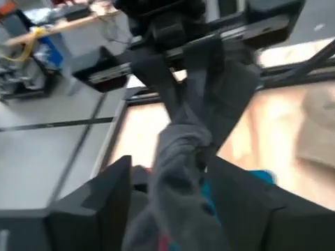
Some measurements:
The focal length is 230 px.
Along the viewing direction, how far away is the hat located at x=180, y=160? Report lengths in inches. Close to 5.7 inches.
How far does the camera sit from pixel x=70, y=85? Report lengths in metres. 2.959 metres from the camera.
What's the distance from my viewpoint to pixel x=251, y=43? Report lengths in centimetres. 18.9 centimetres from the camera.
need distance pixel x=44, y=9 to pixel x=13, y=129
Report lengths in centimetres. About 149.8 centimetres apart.
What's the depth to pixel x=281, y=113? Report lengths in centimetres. Depth: 58.7 centimetres.
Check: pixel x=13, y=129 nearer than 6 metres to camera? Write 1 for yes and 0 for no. 1
